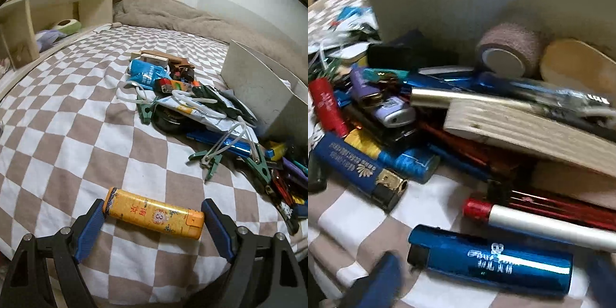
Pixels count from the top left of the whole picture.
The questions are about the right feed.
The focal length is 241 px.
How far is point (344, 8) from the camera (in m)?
0.28
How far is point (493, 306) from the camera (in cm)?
10.3
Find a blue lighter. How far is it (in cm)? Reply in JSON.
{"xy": [493, 261], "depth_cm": 10.5}
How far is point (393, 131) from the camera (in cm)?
13.9
